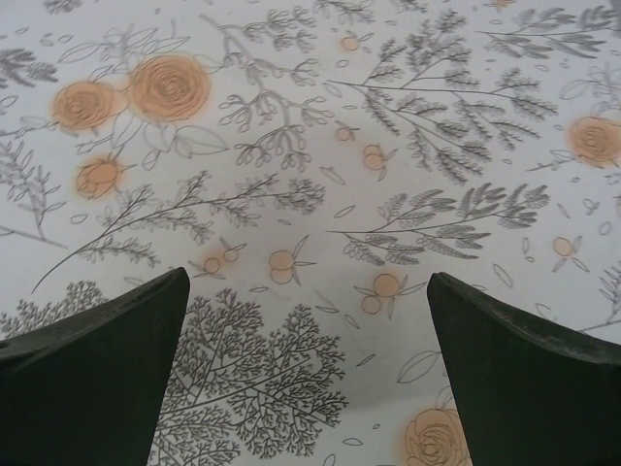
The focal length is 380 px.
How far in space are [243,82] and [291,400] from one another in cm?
15.2

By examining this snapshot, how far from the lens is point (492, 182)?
0.189 meters

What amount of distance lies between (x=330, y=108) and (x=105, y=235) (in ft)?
0.400

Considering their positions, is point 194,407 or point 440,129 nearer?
point 194,407

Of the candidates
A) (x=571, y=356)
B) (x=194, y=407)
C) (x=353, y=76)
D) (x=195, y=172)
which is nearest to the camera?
(x=571, y=356)

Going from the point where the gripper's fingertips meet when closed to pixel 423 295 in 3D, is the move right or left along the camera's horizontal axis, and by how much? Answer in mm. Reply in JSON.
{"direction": "right", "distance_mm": 52}

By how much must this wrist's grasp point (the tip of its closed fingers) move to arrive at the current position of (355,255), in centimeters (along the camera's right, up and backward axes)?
(2.1, 0.8, -2.4)

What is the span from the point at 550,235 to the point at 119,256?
7.90 inches

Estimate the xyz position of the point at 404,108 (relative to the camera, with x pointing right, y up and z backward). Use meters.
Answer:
(0.047, 0.064, -0.197)

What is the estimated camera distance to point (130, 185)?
17.4 centimetres

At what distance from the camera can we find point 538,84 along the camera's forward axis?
0.208 m

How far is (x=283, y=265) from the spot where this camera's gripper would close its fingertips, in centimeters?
2.3

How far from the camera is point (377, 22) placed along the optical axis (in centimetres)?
21.0

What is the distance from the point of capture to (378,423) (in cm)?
15.5

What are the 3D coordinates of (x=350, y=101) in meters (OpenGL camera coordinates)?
(0.020, 0.067, -0.195)

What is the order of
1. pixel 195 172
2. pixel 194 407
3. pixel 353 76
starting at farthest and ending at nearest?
pixel 353 76 → pixel 195 172 → pixel 194 407

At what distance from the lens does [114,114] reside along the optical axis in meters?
0.183

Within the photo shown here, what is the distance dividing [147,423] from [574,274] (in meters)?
0.190

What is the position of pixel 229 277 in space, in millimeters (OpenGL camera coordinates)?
(-36, -20, -166)

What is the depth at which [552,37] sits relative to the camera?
21.8cm

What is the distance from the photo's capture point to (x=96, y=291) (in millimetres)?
160

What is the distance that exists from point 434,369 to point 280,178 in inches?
4.30

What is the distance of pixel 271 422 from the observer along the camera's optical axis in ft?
0.500

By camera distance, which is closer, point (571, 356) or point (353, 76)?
point (571, 356)

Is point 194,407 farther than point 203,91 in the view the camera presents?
No

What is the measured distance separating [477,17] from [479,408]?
211 mm

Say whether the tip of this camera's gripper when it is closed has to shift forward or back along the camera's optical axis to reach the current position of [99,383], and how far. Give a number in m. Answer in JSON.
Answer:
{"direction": "back", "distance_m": 0.061}
